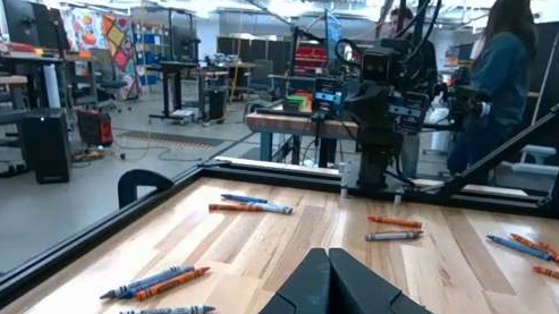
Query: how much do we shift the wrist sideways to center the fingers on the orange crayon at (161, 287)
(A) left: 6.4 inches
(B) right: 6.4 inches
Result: (A)
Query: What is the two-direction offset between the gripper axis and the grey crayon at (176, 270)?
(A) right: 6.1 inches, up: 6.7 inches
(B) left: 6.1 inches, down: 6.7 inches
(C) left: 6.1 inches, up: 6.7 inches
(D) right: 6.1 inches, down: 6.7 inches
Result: (B)
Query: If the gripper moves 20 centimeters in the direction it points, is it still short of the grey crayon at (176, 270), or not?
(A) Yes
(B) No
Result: (A)
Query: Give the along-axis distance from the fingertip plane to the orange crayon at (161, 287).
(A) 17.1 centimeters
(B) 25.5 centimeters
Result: (B)
